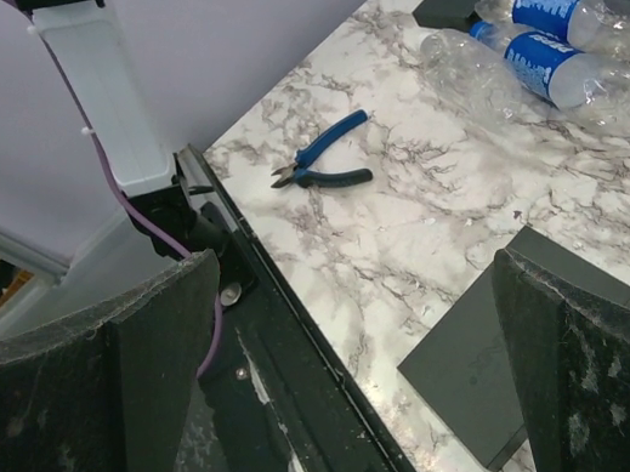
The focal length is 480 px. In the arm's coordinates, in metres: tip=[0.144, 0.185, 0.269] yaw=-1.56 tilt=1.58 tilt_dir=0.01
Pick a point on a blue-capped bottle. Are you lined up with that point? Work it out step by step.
Blue-capped bottle: pixel (592, 21)
Spot straight below the gripper: (539, 444)
Offset right in the image ≈ 0.148 m
Offset up in the image ≈ 0.358 m
Image right, in the arm's axes = (cos(yaw), sin(yaw)) = (cos(-1.56), sin(-1.56)) = (0.011, -1.000)
Image up, in the arm's axes = (-sin(yaw), cos(yaw)) = (1.000, 0.011)
Move = offset right × image right + offset up × image up = 0.148 × (0.011, -1.000) + 0.358 × (1.000, 0.011) = (0.360, -0.144) m
Target = tip + move = (0.144, 0.185) + (0.360, -0.144) = (0.504, 0.041) m
Length of the move = √(0.360² + (-0.144)²) = 0.388 m
Lined up (within 0.02 m)? 0.388 ≥ 0.02, so no
